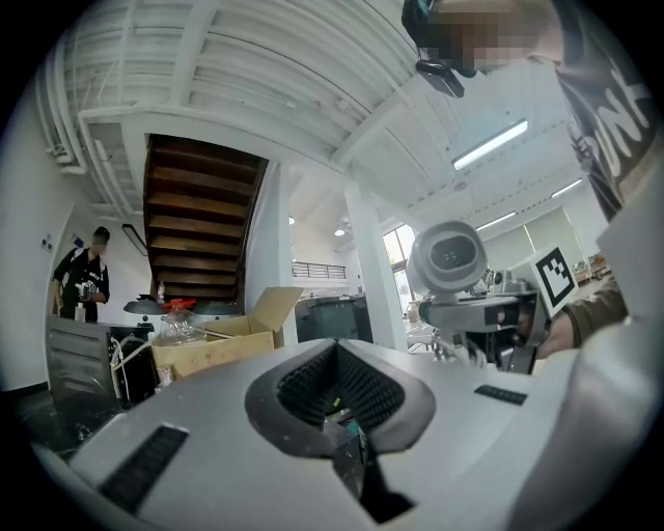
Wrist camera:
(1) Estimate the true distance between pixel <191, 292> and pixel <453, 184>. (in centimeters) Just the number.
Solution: 459.0
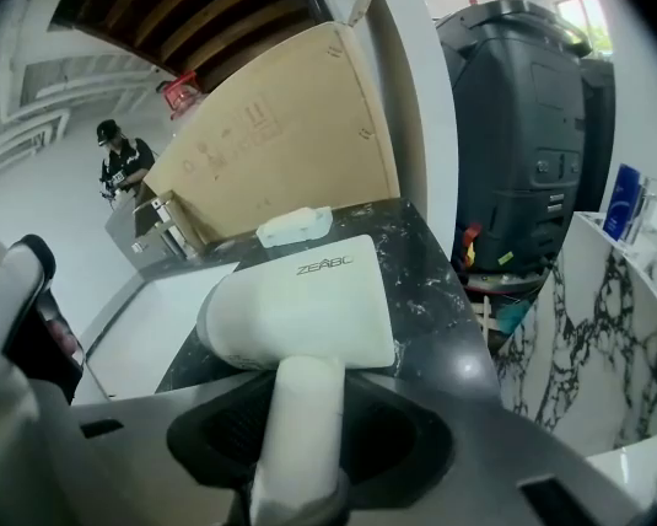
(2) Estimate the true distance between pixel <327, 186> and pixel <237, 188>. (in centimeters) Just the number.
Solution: 17.9
